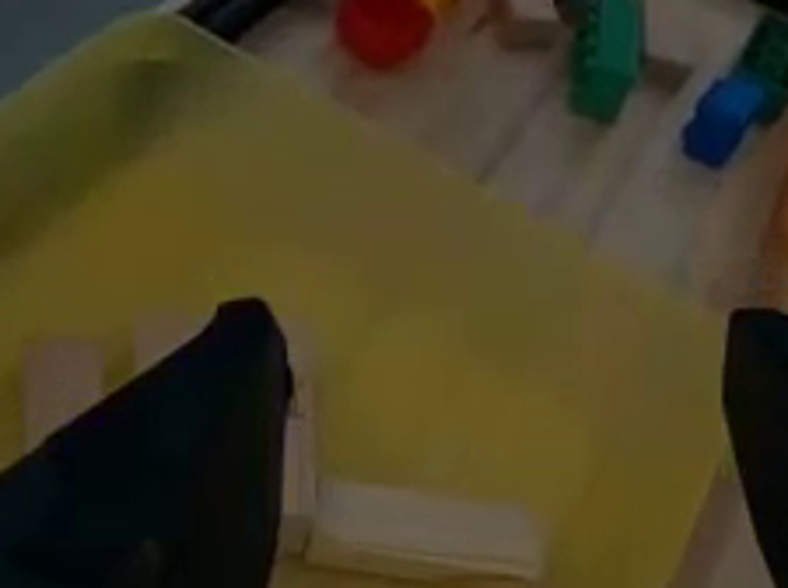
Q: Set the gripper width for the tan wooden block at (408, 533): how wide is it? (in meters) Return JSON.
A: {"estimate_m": 0.025}
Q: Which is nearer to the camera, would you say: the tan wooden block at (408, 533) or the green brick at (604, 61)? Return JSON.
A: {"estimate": "tan wooden block"}
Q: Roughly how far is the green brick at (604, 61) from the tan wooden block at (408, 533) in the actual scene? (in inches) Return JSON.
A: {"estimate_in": 10.0}
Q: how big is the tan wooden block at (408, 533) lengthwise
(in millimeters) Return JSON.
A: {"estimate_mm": 73}
